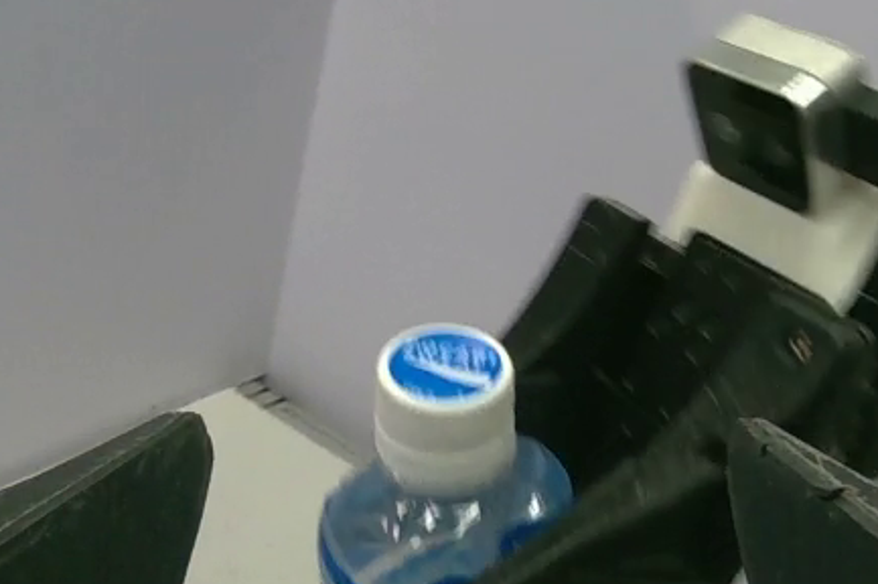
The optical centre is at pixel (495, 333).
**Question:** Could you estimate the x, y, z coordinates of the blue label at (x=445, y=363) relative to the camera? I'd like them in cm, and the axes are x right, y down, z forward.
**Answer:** [-1.1, 0.6, 18.5]

